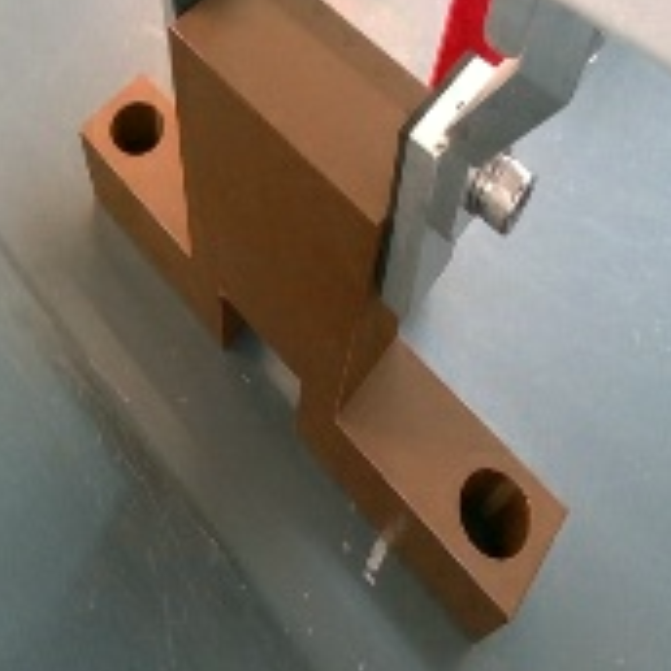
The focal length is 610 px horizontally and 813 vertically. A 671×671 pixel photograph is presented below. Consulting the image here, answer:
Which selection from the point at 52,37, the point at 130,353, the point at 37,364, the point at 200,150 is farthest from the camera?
the point at 52,37

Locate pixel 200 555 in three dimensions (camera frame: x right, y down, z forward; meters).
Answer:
(-0.039, 0.048, 0.174)

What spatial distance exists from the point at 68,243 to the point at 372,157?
0.483 ft

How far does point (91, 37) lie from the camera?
263mm

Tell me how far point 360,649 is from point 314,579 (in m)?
0.020

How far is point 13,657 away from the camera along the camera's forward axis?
0.149 metres

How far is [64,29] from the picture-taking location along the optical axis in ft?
0.860

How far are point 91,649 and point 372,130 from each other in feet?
0.393

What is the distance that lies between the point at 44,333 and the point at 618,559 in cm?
19.4

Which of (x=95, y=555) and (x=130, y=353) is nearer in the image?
(x=95, y=555)

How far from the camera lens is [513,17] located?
94 mm

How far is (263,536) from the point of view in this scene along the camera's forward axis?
0.638 feet

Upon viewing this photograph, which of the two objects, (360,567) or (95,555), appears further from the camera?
(360,567)

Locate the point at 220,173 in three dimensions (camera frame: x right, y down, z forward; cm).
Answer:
(-2.9, -3.1, 15.1)

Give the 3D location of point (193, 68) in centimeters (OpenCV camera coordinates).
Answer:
(-3.3, -4.6, 13.5)

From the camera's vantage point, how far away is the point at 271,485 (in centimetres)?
20.1

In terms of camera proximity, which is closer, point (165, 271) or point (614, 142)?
point (165, 271)

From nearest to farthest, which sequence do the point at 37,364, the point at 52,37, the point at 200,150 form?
the point at 200,150
the point at 37,364
the point at 52,37

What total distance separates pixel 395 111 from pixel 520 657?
13.2cm

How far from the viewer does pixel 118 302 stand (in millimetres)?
217

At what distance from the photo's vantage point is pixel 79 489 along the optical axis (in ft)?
0.550

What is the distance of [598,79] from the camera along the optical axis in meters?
0.289

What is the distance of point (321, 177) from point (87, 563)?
0.335 feet
